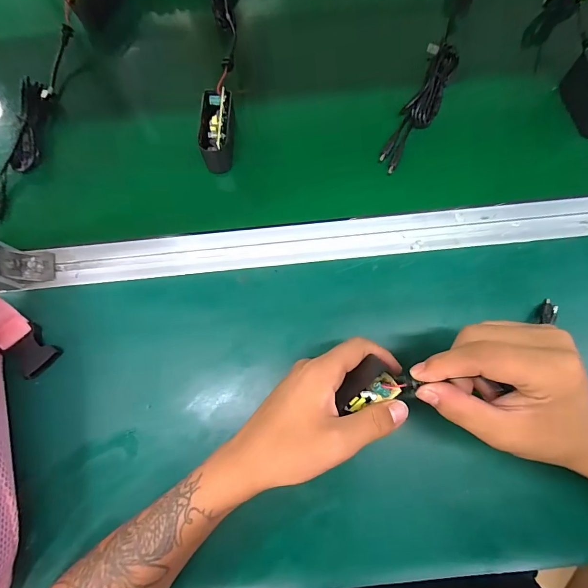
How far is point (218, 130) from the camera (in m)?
0.338
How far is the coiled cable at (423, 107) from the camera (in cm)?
36.9
